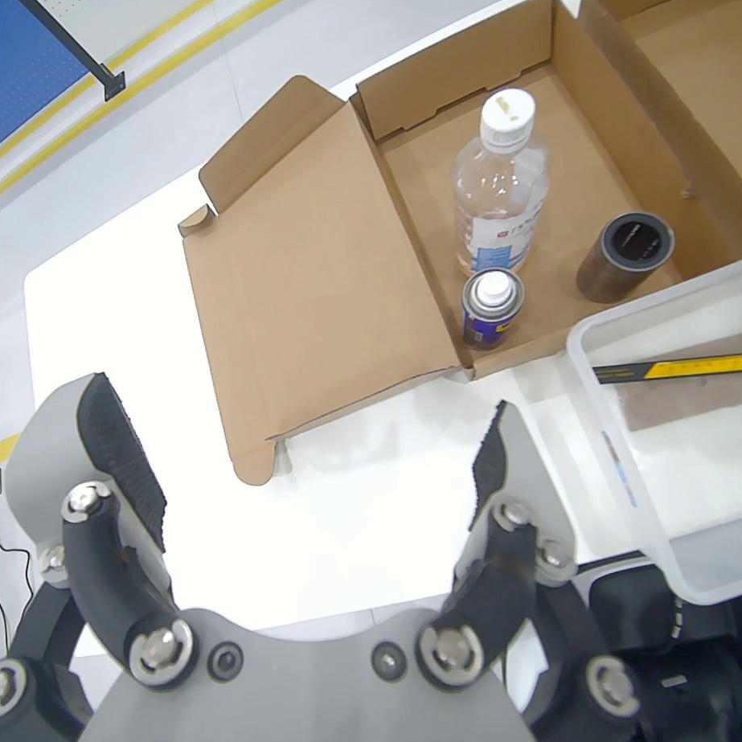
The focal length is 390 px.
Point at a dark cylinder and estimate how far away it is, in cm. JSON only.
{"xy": [625, 258], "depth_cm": 30.6}
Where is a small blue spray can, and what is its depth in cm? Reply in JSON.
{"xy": [493, 309], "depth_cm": 28.4}
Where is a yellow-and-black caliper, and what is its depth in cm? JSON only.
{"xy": [710, 364], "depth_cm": 30.5}
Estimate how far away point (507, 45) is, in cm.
36.6
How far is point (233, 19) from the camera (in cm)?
172.0
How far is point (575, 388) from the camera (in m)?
0.341
